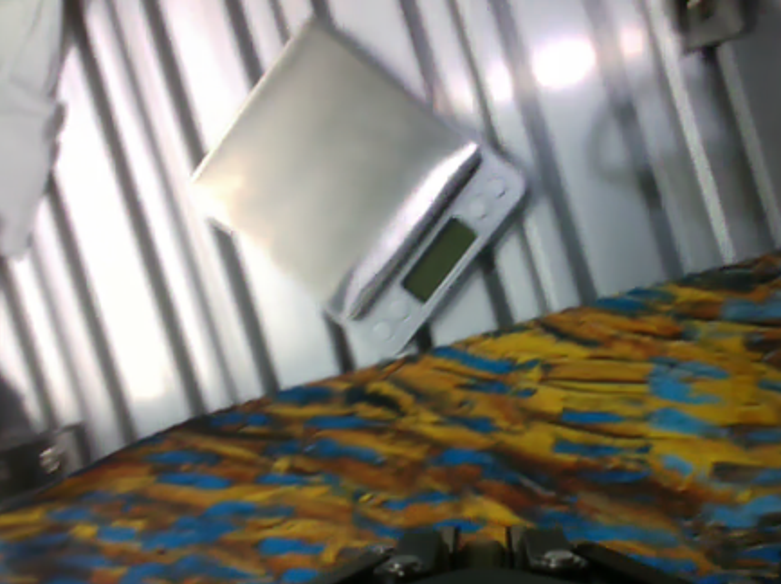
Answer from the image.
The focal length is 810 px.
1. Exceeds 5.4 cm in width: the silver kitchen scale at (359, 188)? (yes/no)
yes
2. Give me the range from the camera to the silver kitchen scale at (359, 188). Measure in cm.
35.8
